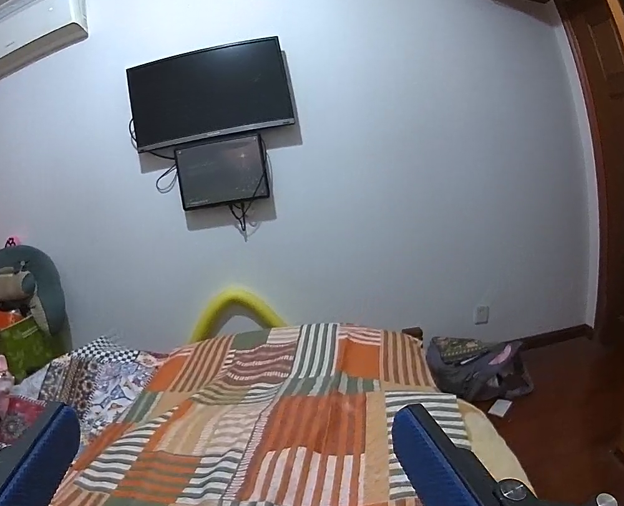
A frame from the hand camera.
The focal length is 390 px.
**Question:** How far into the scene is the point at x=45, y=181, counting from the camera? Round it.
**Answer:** Approximately 162 cm

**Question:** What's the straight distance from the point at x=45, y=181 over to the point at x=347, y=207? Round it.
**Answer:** Approximately 152 cm

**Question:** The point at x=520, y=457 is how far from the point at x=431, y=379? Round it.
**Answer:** Approximately 77 cm

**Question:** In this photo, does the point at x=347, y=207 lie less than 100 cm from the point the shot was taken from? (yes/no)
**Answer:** No

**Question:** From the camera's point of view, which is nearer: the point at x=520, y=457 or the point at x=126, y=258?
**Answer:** The point at x=520, y=457

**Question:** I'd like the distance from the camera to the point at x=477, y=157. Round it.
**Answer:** Approximately 178 cm

